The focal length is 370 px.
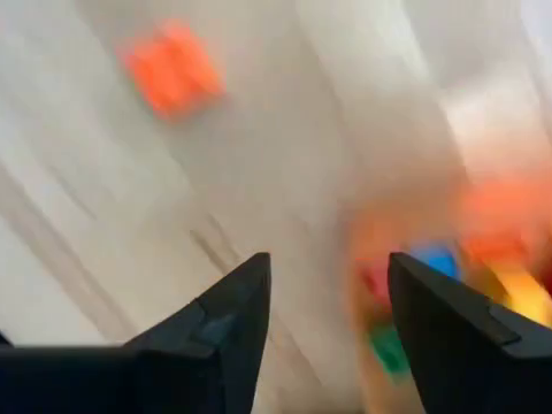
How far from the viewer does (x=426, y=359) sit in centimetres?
8.8

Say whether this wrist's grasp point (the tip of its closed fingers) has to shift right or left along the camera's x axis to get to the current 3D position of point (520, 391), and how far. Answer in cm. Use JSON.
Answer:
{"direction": "right", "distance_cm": 2.1}

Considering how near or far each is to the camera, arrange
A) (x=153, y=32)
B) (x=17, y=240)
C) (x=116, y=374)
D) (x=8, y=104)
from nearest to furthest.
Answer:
(x=116, y=374) < (x=153, y=32) < (x=8, y=104) < (x=17, y=240)

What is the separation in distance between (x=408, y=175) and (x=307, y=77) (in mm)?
77

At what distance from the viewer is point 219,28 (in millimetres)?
185

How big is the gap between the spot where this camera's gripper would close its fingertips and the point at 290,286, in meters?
0.136

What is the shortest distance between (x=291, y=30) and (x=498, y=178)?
0.448 feet

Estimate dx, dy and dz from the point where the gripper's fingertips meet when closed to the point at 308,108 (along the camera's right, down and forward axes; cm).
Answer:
(0.0, -7.0, 8.7)

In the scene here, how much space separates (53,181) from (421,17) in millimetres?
221

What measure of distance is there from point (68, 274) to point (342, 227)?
183 millimetres

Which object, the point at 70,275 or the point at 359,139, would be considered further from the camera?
the point at 70,275

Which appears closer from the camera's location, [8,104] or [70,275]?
[8,104]

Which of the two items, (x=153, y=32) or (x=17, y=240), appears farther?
(x=17, y=240)

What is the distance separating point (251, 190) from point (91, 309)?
5.80 inches

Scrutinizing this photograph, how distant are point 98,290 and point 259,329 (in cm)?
20.9

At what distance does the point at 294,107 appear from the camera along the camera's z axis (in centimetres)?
19.6

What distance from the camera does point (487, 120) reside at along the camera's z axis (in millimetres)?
188

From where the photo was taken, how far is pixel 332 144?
0.202 meters

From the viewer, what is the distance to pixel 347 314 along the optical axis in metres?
0.245

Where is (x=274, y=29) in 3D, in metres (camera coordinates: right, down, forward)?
(-0.001, -0.087, 0.182)

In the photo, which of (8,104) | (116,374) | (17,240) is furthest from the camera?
(17,240)

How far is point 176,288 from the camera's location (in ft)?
0.820

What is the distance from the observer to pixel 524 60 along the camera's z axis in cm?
17.5

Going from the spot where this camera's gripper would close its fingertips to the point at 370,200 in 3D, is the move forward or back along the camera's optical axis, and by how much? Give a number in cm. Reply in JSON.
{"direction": "forward", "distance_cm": 10.3}

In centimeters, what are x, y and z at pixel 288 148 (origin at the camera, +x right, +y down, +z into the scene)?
(0.7, -3.2, 20.5)

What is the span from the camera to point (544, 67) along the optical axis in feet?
0.574

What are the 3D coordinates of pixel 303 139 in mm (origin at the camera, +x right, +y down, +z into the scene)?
(15, -36, 202)
